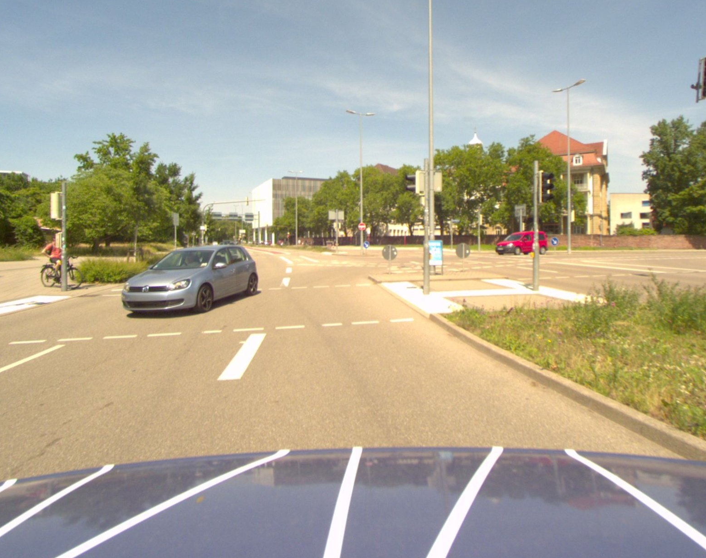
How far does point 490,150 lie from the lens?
71723 mm

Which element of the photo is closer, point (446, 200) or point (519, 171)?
point (446, 200)

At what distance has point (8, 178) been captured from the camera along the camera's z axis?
7542 centimetres

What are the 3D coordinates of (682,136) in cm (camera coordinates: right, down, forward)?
(5672, -2454, 6856)

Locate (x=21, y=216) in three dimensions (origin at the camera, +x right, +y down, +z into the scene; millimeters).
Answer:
(-31409, -6004, 39296)

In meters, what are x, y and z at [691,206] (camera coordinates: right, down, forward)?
(53.89, -11.70, 64.42)

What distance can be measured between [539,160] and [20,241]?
6906 centimetres

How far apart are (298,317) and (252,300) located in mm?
2871

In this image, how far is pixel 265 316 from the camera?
30.3 ft

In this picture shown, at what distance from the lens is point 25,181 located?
7689cm

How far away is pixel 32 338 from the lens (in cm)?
784

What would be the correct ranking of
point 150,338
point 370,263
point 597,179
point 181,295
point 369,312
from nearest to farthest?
point 150,338, point 181,295, point 369,312, point 370,263, point 597,179

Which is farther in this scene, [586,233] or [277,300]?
[586,233]

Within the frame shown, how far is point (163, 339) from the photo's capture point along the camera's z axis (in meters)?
7.51

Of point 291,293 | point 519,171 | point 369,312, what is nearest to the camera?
point 369,312

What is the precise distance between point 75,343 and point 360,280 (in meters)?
10.2

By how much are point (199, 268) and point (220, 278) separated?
1.24m

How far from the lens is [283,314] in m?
9.37

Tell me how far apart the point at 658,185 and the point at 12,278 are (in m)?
88.8

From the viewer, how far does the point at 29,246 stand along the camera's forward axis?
37909 mm

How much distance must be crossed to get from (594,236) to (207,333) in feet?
236

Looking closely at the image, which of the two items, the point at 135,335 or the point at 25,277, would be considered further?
the point at 25,277

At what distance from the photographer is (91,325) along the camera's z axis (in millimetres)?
8912
